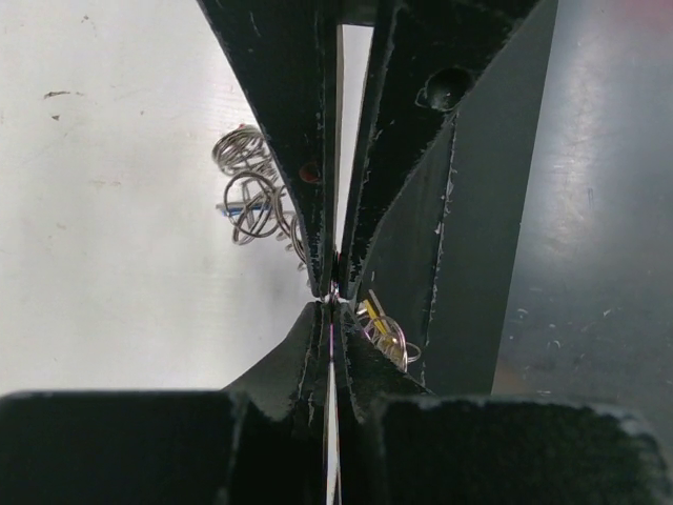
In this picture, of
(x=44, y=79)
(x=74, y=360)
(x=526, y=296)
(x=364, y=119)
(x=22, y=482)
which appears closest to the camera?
(x=22, y=482)

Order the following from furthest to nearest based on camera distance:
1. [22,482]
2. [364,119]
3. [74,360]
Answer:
[74,360], [364,119], [22,482]

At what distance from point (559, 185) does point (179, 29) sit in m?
0.318

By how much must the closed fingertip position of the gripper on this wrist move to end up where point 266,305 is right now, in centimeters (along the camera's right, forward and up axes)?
(-5.4, 21.3, -2.2)

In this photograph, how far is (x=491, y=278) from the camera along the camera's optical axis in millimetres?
379

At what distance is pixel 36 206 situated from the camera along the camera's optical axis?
1.088 feet

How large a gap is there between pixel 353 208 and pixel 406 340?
0.286 metres

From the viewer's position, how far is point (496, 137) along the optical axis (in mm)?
362

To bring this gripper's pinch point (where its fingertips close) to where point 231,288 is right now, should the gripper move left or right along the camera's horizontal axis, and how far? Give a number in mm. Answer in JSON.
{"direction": "left", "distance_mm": 80}

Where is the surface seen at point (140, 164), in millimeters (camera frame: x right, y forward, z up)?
(-144, 335, 65)

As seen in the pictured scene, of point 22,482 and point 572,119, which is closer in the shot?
point 22,482

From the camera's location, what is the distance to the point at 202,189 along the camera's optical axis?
1.125 ft

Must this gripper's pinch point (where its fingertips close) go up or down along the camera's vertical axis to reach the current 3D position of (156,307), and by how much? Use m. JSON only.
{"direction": "down", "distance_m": 0.023}

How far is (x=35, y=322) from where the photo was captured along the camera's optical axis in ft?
1.128

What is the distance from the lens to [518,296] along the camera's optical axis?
384mm

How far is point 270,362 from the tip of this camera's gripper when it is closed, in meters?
0.057

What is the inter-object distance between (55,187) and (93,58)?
3.80 inches

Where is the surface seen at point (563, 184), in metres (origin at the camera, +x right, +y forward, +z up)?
(0.187, 0.375, 0.056)

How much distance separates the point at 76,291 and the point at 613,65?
459mm

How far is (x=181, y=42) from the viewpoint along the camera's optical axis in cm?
32.6

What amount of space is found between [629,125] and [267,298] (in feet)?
1.078

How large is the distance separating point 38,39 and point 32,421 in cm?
37.4

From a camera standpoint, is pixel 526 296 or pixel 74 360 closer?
pixel 74 360

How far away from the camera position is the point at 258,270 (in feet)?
1.171

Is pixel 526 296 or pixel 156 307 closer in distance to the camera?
pixel 156 307

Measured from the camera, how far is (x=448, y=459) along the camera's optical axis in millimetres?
31

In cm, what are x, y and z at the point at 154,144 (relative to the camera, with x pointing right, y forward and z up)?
(-13.4, 33.4, 7.9)
